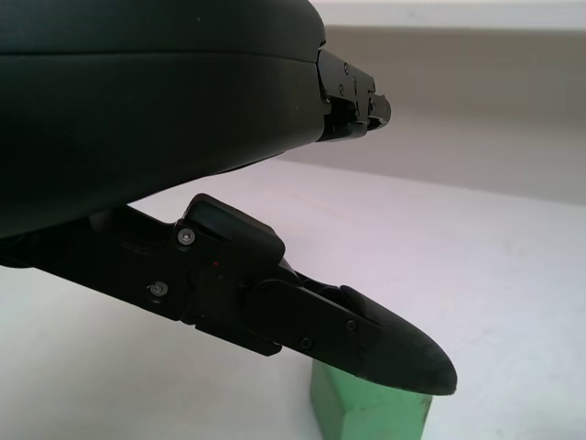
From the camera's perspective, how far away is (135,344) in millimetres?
252

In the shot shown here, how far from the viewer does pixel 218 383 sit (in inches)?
9.01

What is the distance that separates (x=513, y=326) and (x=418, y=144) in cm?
23.4

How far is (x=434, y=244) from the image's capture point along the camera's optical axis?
355mm

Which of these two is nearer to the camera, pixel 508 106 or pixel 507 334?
pixel 507 334

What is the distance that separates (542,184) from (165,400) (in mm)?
441

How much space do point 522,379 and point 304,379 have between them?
0.147 meters

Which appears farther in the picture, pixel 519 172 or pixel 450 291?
pixel 519 172

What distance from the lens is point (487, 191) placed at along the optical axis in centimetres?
43.0

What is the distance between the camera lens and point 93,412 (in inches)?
8.35

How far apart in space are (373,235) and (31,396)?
11.77 inches

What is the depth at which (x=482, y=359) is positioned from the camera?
253mm

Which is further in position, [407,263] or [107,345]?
[407,263]

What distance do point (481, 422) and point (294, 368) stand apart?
0.116 meters

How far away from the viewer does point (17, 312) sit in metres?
0.275

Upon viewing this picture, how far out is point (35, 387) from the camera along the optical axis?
0.225 meters

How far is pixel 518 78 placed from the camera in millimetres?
364

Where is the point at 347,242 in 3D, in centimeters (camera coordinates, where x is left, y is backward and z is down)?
(-5.5, -35.9, 2.6)

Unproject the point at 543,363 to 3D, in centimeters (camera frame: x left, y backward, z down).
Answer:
(-17.7, -25.0, 10.3)

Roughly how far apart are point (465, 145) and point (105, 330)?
1.345 ft

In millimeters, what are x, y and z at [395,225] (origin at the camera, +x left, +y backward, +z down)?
(-109, -379, 9)
